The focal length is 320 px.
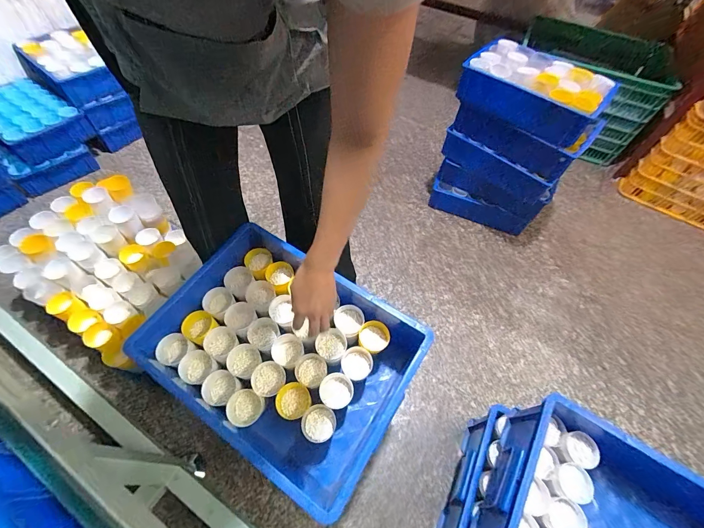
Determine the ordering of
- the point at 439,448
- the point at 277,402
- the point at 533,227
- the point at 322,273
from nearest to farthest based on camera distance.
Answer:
the point at 322,273 < the point at 277,402 < the point at 439,448 < the point at 533,227

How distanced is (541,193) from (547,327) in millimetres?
447

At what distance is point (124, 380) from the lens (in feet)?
2.999

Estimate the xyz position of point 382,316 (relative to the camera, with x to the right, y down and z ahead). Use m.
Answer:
(0.064, 0.109, 0.667)

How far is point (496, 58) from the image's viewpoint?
103.1 cm

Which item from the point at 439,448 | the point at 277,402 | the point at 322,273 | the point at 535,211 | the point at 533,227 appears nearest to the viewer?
the point at 322,273

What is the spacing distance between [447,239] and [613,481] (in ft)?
2.740

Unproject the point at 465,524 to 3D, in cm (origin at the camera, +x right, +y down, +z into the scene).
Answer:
(23.6, 54.1, 66.9)

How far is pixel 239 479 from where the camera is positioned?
31.87 inches

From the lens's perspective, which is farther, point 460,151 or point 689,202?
point 689,202

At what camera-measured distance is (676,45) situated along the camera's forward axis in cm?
158.5

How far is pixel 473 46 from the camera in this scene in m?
2.077

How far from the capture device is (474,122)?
1046 mm

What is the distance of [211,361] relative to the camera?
65.2 cm

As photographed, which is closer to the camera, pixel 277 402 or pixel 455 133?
pixel 277 402

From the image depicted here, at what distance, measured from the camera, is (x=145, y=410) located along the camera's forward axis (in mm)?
871

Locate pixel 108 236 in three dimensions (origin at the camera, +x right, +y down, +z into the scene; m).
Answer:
(-0.677, -0.077, 0.892)

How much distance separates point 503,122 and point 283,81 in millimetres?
806

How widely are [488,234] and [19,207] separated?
70.80 inches

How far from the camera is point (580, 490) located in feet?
1.956

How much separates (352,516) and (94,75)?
176.9cm

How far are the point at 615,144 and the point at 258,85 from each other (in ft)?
5.685

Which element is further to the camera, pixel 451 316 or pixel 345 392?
pixel 451 316
